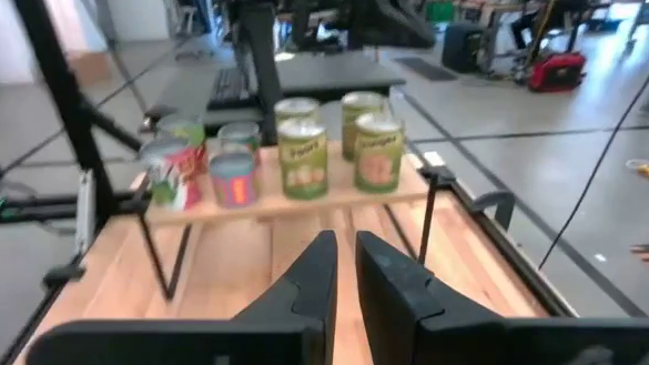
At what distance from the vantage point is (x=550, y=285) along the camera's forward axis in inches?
21.22

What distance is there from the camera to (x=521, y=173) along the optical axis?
8.399 feet

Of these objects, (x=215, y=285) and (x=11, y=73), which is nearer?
(x=215, y=285)

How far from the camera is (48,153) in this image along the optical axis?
290.4cm

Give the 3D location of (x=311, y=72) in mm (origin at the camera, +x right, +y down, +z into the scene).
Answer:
(-44, -349, 1148)

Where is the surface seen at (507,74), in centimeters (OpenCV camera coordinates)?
(223.0, -131.4, 444.5)

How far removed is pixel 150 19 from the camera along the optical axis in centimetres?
517.5

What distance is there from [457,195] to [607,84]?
4.62 metres

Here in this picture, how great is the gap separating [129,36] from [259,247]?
5785 mm

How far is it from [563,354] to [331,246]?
0.201 ft

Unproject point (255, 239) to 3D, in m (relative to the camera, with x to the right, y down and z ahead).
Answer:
(-0.128, 0.104, 0.664)

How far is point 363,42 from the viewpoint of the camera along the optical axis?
0.36m

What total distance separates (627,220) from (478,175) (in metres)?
0.83

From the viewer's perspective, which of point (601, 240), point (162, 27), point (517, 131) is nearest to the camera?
point (601, 240)

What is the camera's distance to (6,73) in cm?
435.2

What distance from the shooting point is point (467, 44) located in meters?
4.66

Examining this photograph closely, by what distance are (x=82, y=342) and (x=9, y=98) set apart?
573.3cm

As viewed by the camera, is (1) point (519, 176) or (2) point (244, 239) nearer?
(2) point (244, 239)

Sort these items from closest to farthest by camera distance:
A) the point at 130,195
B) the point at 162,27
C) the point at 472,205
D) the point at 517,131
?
the point at 472,205 → the point at 130,195 → the point at 517,131 → the point at 162,27

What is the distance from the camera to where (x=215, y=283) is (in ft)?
1.86

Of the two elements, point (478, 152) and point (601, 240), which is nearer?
point (601, 240)

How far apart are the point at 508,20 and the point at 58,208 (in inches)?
207.79

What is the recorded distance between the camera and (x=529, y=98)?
3955mm
